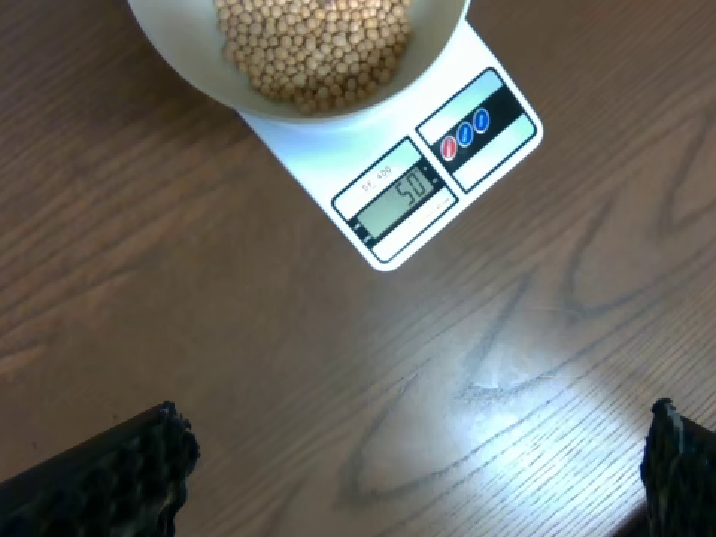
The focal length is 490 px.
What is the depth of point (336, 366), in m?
0.336
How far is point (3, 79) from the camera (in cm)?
30.6
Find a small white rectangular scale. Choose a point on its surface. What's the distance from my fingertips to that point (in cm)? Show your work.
Where the fingertips would meet: at (418, 439), depth ≈ 9.5 cm
Small white rectangular scale: at (394, 170), depth ≈ 31.7 cm
Ahead = object depth − fingertip depth = 31.7 − 9.5 = 22.2 cm
Right of the fingertips ≈ -1.8 cm
Down from the fingertips ≈ -9.7 cm
Distance = √(ahead² + right² + down²) = √(22.2² + (-1.8)² + (-9.7)²) = 24.3 cm
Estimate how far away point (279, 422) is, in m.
0.333
